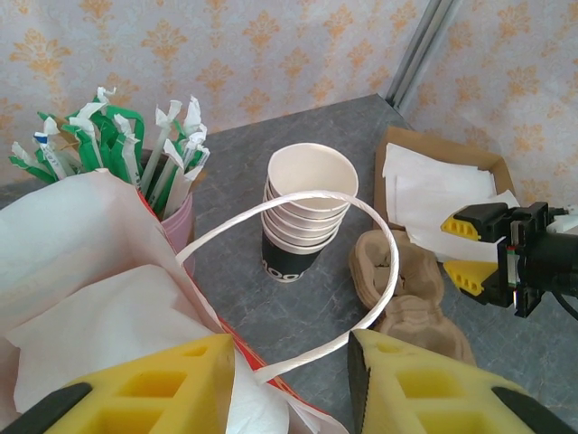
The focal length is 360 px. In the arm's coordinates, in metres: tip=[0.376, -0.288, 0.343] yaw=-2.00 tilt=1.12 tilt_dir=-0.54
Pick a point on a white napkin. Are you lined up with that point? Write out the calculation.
White napkin: pixel (127, 316)
Spot straight below the gripper: (246, 413)
Offset right in the image: about -0.075 m
Offset up in the image: about 0.056 m
Image right, in the arm's axes = (cos(yaw), sin(yaw)) = (cos(-2.00), sin(-2.00)) = (-0.416, -0.909)
Image up, in the arm's axes = (-sin(yaw), cos(yaw)) = (0.909, -0.416)
Move = offset right * image right + offset up * image up = -0.075 * (-0.416, -0.909) + 0.056 * (0.909, -0.416) = (0.082, 0.045) m
Goal = tip + move = (0.376, -0.288) + (0.082, 0.045) = (0.458, -0.243) m
Length of the move = sqrt(0.082^2 + 0.045^2) = 0.094 m
Lined up (within 0.02 m)? 0.094 >= 0.02, so no
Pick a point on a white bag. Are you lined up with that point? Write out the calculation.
White bag: pixel (85, 230)
Spot straight below the gripper: (246, 413)
Offset right in the image: about -0.102 m
Offset up in the image: about 0.092 m
Image right, in the arm's axes = (cos(yaw), sin(yaw)) = (cos(-2.00), sin(-2.00)) = (-0.416, -0.909)
Image up, in the arm's axes = (-sin(yaw), cos(yaw)) = (0.909, -0.416)
Move = offset right * image right + offset up * image up = -0.102 * (-0.416, -0.909) + 0.092 * (0.909, -0.416) = (0.126, 0.054) m
Goal = tip + move = (0.376, -0.288) + (0.126, 0.054) = (0.502, -0.234) m
Length of the move = sqrt(0.126^2 + 0.054^2) = 0.137 m
Lined up (within 0.02 m)? 0.137 >= 0.02, so no
